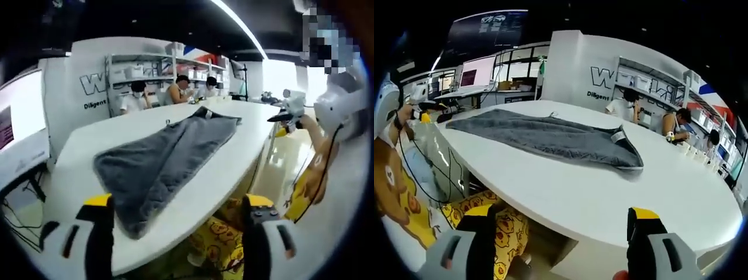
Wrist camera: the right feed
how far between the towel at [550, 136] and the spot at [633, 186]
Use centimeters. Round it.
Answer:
27 cm
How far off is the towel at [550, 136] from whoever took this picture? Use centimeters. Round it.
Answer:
38 cm
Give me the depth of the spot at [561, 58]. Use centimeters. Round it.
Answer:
248 cm
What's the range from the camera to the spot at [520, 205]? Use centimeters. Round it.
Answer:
16 cm
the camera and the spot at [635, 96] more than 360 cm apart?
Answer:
no
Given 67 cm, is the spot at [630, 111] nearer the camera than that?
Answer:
no
